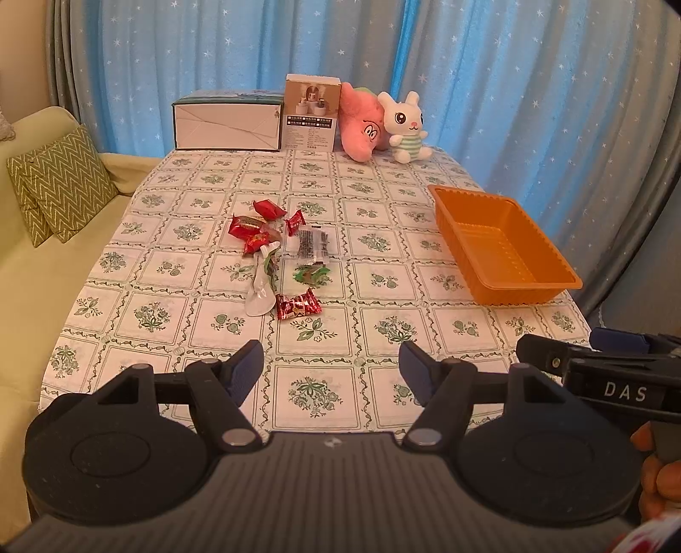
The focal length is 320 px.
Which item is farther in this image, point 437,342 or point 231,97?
point 231,97

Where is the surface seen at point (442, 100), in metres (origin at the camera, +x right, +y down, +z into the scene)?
(0.347, -0.533, 0.860)

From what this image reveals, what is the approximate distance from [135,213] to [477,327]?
593 millimetres

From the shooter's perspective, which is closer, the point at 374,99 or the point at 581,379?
the point at 581,379

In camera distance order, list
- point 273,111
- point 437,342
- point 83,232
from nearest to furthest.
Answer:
point 437,342
point 273,111
point 83,232

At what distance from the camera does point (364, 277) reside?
1.479 ft

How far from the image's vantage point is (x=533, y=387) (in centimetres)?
7.5

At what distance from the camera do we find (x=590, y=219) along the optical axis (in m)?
0.976

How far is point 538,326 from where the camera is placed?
414 millimetres

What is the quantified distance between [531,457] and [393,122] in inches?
31.15

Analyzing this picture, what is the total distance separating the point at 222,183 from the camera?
0.598m

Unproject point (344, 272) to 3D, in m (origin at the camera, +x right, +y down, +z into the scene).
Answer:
(0.018, 0.004, 0.457)

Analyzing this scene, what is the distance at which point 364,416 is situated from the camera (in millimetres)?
298

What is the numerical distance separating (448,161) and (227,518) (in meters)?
0.969

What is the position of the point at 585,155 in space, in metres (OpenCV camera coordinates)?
(0.971, -0.434, 0.872)

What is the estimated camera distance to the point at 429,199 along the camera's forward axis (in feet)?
2.148

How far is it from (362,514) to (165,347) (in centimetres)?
34.6

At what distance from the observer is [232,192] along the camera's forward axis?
0.577 metres

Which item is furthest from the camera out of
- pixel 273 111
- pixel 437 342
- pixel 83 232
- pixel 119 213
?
pixel 119 213

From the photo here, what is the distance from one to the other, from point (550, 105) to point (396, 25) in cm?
56.9

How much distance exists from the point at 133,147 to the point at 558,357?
1572 mm

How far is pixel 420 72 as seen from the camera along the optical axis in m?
0.803
